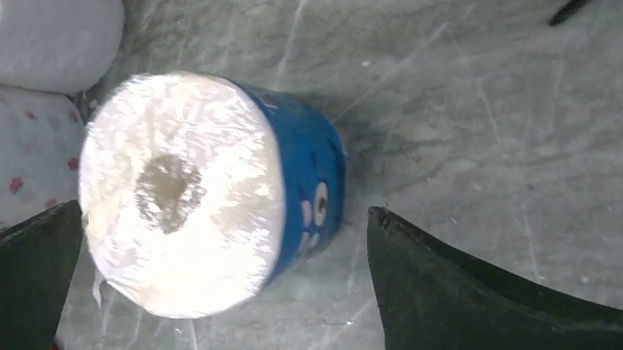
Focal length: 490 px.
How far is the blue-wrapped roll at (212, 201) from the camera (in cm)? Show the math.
Actual size ≈ 9.9 cm
Edge pixels: (212, 75), (212, 314)
Size in the image = 314 - 75 = 239 px
Distance = focal length × actual size / size in the image = 490 × 9.9 / 239 = 20.3 cm
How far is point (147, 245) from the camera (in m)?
0.22
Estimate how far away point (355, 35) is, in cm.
28.0
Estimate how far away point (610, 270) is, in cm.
22.7
